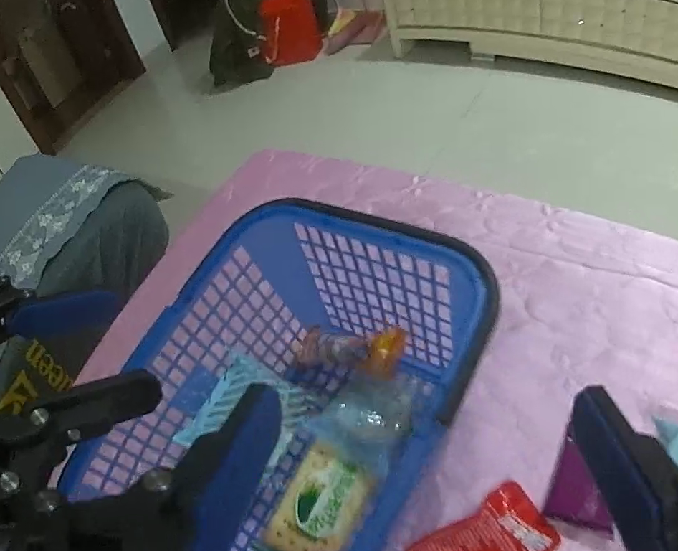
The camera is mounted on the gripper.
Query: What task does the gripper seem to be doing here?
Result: It seems to be moving packaged items into or out of a basket.
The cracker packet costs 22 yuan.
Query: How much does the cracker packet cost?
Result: The cracker packet costs 22 yuan.
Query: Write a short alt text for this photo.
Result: Gripper jaws reach over a pink quilted surface holding a blue basket and several packets.
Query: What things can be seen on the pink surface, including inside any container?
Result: A blue basket, assorted packets, a red packet and a purple item
Query: How much distance lies between the green cracker packet at column 324, row 502 and the blue plastic basket at column 365, row 224, point to point?
Result: approx. 182 millimeters
